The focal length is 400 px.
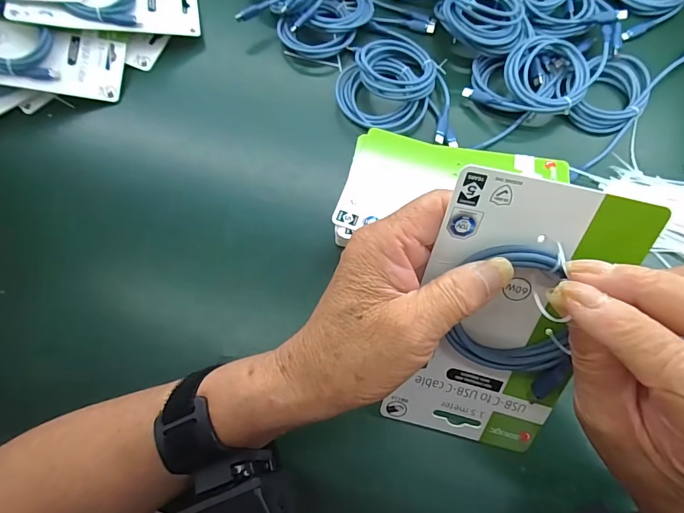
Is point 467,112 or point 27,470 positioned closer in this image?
point 27,470

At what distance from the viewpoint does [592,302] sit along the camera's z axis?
0.159 meters

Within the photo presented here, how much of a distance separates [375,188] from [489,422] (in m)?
0.193

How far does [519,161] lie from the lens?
1.118 ft

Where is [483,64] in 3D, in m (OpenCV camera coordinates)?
(0.145, -0.198, 0.407)

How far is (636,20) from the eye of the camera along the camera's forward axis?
435mm

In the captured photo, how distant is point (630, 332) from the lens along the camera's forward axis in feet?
0.485

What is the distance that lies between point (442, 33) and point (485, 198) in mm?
321

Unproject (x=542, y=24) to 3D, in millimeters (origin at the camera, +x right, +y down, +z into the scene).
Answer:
(211, -244, 416)

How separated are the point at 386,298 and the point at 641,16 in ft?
1.568

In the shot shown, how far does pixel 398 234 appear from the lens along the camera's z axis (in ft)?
0.660

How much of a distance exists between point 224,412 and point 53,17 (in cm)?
43.6

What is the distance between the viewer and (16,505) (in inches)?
8.96

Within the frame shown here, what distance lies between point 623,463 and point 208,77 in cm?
48.4

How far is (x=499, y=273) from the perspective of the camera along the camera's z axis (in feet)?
0.650

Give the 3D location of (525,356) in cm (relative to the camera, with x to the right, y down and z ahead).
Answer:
(10.2, 5.6, 22.7)

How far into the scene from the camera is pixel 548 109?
0.378m

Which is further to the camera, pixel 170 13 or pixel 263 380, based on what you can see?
pixel 170 13

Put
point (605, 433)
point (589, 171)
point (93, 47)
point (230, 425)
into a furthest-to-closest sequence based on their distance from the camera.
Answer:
1. point (93, 47)
2. point (589, 171)
3. point (230, 425)
4. point (605, 433)

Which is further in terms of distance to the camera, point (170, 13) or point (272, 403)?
point (170, 13)

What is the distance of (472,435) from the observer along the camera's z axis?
275mm

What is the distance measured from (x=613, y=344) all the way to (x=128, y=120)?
1.506 feet

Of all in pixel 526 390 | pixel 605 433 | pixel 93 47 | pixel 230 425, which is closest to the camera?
pixel 605 433
